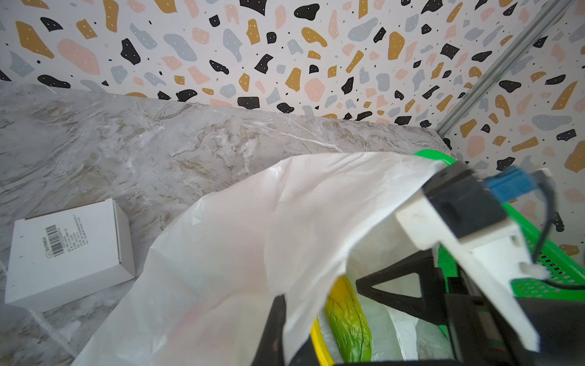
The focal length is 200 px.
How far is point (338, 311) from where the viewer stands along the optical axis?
271mm

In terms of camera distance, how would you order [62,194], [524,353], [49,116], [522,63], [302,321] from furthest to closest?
[522,63], [49,116], [62,194], [524,353], [302,321]

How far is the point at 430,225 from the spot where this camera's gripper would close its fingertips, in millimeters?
91

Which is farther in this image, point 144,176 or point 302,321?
point 144,176

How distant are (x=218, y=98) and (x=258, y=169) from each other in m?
0.232

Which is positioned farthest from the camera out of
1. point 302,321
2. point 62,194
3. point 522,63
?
point 522,63

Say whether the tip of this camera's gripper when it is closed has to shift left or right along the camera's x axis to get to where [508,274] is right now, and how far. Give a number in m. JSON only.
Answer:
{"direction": "right", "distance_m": 0.116}

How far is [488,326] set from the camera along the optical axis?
115 millimetres

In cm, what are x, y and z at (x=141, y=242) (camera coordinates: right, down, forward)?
(-21.4, 6.7, 29.8)

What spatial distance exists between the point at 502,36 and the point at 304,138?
551 millimetres

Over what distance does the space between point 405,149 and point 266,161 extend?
1.365 ft

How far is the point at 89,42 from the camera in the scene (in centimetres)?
38.6

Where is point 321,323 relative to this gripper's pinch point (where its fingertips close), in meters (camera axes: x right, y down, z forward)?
(0.047, 0.120, 0.194)

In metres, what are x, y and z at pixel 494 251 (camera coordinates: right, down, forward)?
(0.107, 0.028, 0.106)

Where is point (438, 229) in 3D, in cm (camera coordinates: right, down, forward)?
(8.5, 1.9, 11.5)

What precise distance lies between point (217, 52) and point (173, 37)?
0.272ft

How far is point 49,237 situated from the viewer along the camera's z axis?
0.232 metres

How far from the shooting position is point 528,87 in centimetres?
53.1

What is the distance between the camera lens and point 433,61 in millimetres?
539

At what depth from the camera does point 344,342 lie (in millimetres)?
262

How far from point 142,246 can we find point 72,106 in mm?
329

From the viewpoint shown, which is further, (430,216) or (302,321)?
(430,216)

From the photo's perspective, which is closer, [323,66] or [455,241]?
[455,241]

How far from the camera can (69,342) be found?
0.741ft

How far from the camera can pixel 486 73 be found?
1.929ft

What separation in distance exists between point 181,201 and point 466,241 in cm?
36.6

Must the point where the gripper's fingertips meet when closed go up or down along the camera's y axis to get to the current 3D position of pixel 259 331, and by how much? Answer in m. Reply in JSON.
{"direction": "down", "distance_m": 0.045}
